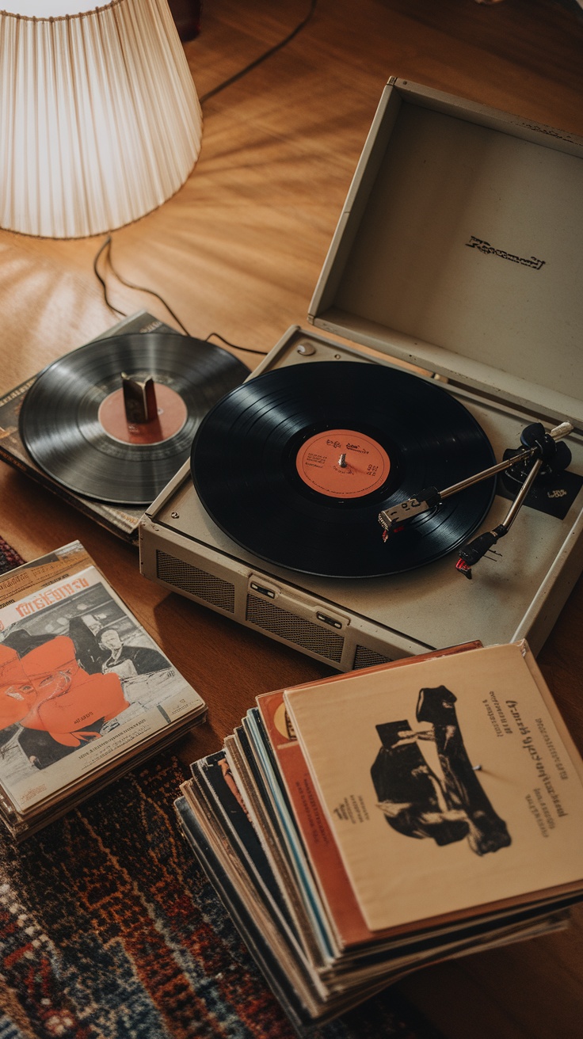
- the orange record label at pixel (342, 463) est. width: 0.3ft
- longest side of the speaker grille at pixel (293, 629): 0.3ft
- the black vinyl record at pixel (339, 468) camera depth: 4.5ft
- distance from the speaker grille at pixel (293, 629) to the orange record label at pixel (342, 463): 0.6ft
- the orange record label at pixel (342, 463) z-depth: 4.5ft
- the speaker grille at pixel (293, 629) observed depth: 4.4ft
